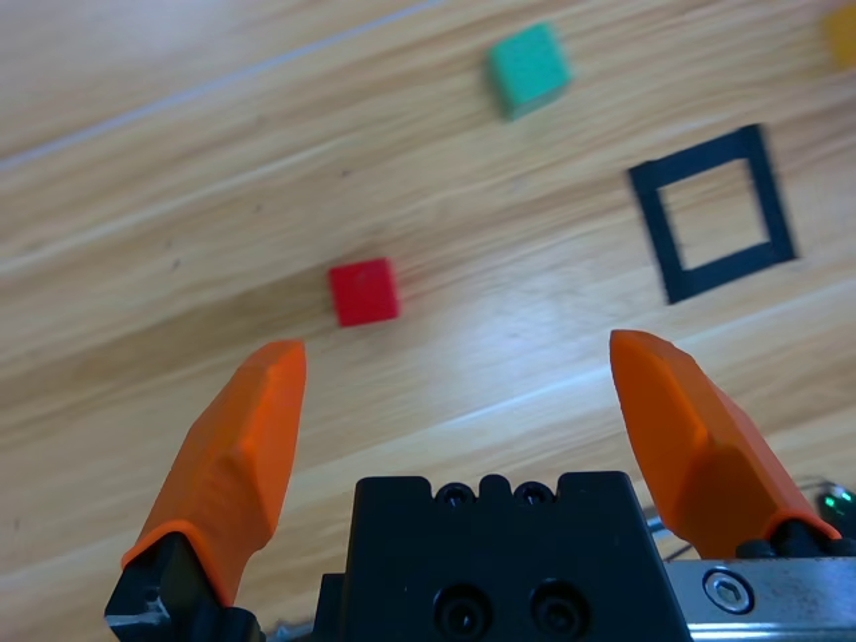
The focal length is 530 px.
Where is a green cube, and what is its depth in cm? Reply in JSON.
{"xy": [530, 70], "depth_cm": 32.8}
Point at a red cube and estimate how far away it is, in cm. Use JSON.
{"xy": [364, 286], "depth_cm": 34.0}
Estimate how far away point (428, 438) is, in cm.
39.2
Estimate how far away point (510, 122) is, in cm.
36.9
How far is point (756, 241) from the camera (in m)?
0.38
